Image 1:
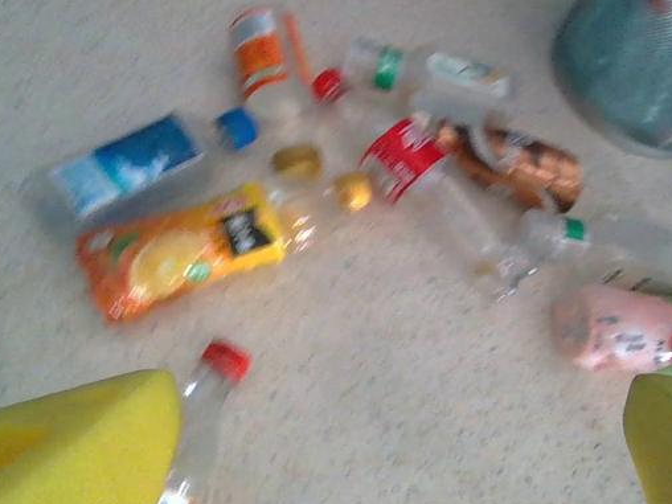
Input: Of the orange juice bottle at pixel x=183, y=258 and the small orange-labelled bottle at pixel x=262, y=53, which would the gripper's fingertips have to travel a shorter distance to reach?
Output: the orange juice bottle
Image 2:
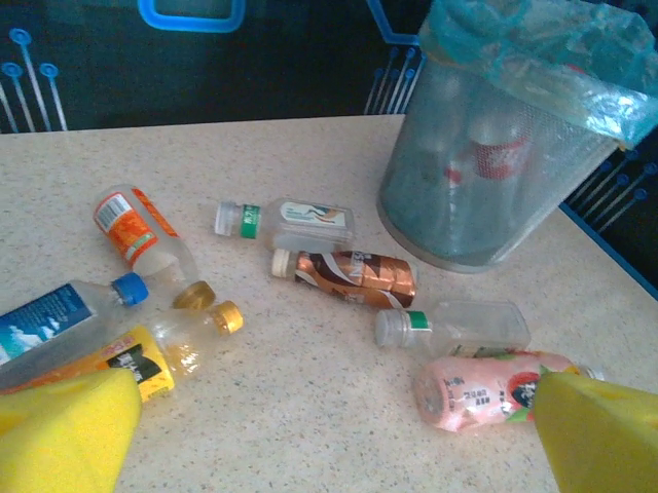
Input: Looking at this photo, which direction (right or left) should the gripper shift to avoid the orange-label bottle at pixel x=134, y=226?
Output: right
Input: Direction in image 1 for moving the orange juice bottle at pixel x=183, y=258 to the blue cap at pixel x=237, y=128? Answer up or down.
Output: up
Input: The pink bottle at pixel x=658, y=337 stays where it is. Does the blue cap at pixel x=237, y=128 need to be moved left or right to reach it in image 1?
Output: right
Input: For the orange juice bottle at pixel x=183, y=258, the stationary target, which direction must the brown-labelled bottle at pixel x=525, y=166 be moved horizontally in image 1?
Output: left
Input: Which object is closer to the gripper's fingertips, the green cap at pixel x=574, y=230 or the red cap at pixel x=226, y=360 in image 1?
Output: the red cap
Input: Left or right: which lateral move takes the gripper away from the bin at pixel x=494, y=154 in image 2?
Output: left
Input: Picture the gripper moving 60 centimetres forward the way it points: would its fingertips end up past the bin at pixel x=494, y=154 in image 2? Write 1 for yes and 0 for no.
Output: 1
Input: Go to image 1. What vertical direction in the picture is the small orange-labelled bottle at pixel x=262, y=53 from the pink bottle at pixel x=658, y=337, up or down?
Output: up
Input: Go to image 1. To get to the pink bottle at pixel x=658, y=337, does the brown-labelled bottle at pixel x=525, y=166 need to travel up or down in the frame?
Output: down
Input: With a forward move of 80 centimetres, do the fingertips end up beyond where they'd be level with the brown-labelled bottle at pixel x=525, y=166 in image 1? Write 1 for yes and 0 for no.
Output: 1
